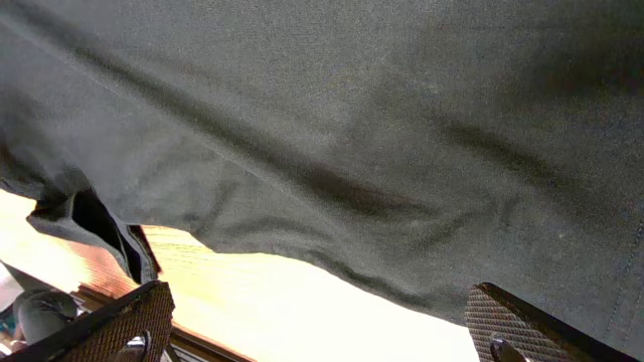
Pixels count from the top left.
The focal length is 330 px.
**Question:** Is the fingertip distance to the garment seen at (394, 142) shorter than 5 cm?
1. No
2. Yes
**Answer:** 1

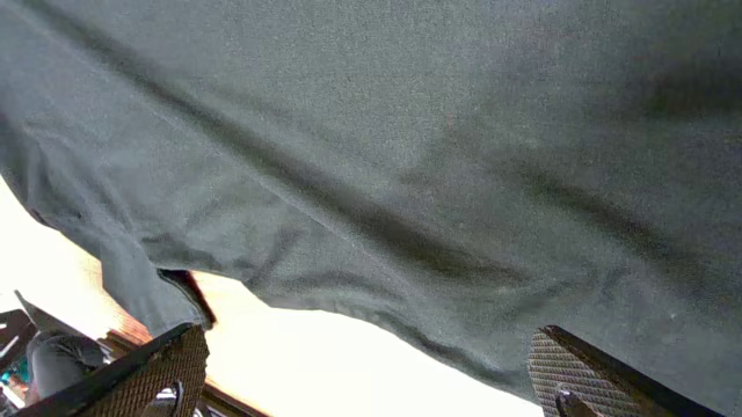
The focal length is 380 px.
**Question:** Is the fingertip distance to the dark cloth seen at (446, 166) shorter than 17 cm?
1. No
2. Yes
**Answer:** 2

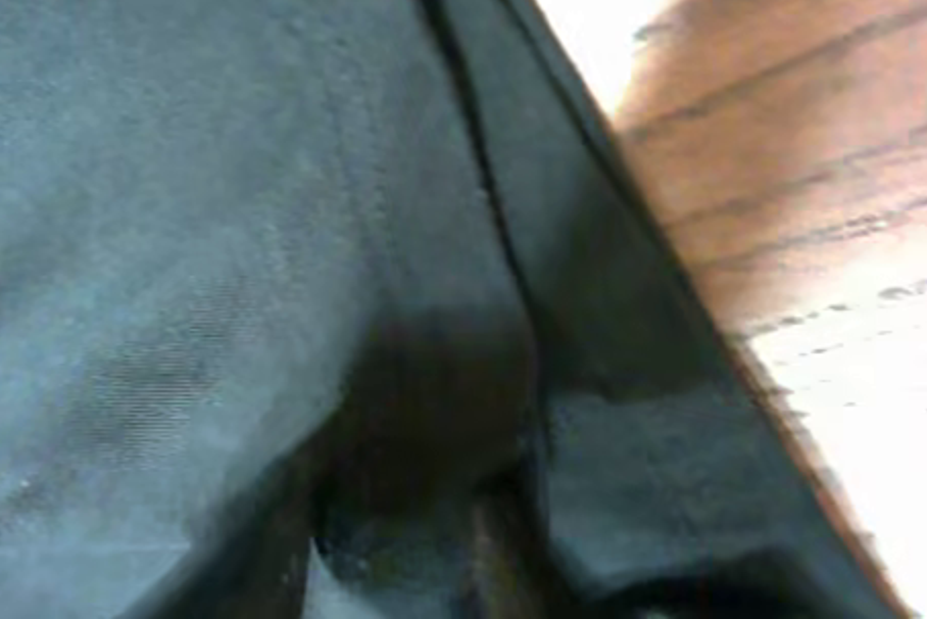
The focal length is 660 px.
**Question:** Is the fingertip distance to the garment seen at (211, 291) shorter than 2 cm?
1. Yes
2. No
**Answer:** 2

